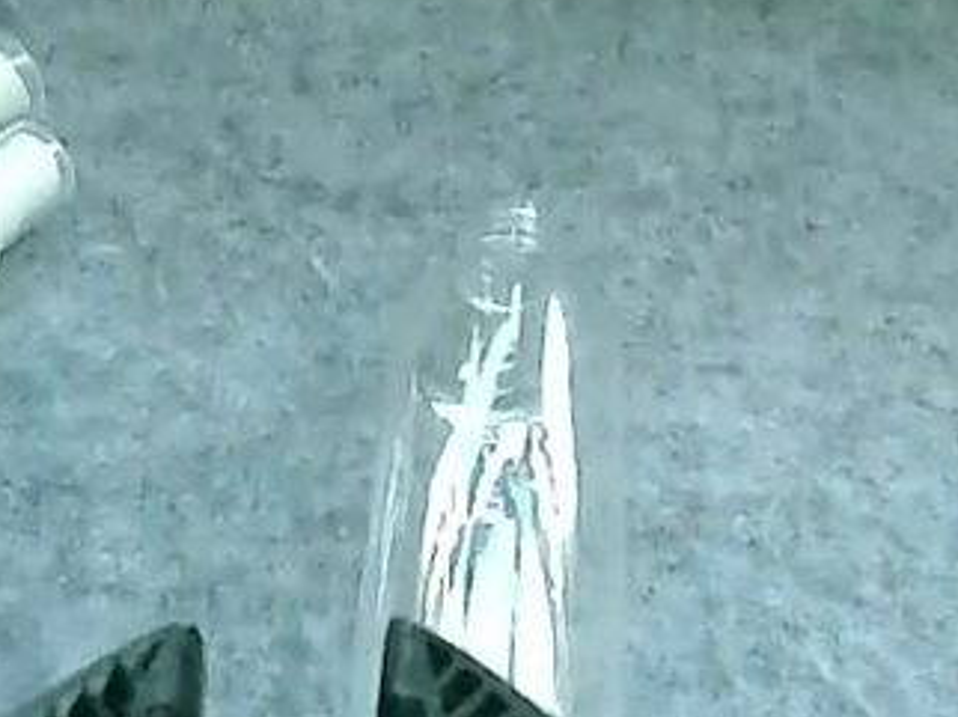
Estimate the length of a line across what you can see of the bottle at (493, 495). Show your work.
Actual size ≈ 4.5 cm
Endpoints: (376, 494), (620, 498)
Size in the image = √((620 - 376)² + (498 - 494)²) = 244 px
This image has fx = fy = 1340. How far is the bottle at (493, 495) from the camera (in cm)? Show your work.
Depth = focal length · actual size / size in the image = 1340 · 4.5 / 244 = 24.7 cm
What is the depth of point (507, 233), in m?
0.277
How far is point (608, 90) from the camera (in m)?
0.305
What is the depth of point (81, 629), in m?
0.218
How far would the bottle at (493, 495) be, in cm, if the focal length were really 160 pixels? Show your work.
Depth = focal length · actual size / size in the image = 160 · 4.5 / 244 = 3.0 cm
